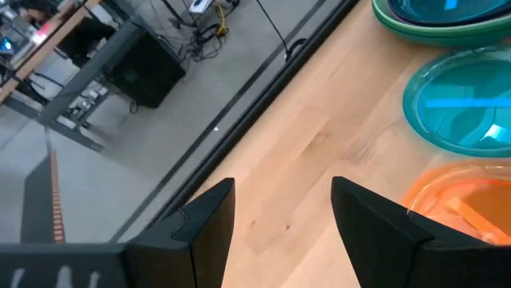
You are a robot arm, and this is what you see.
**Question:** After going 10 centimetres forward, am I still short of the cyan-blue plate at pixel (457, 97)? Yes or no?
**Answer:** yes

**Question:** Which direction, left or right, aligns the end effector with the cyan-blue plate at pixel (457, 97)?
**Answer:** right

